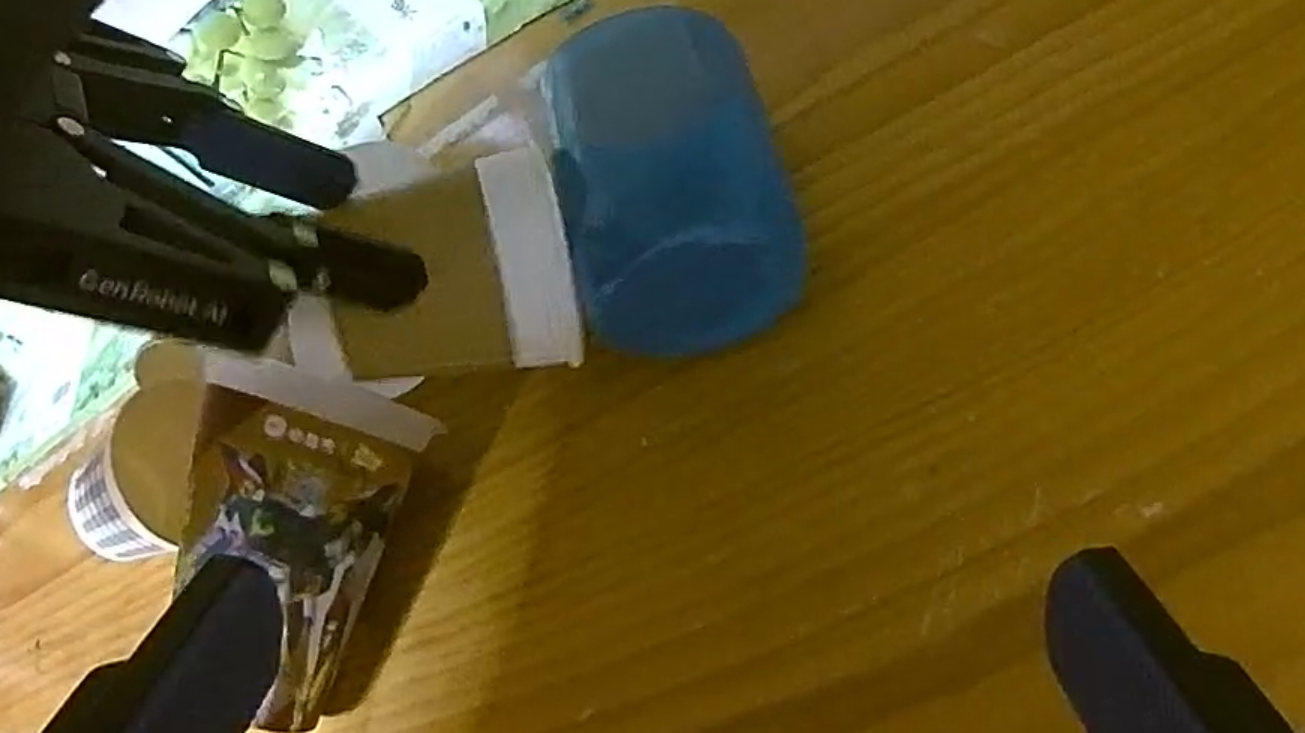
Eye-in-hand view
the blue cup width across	6.1 centimeters
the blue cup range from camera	24.5 centimeters
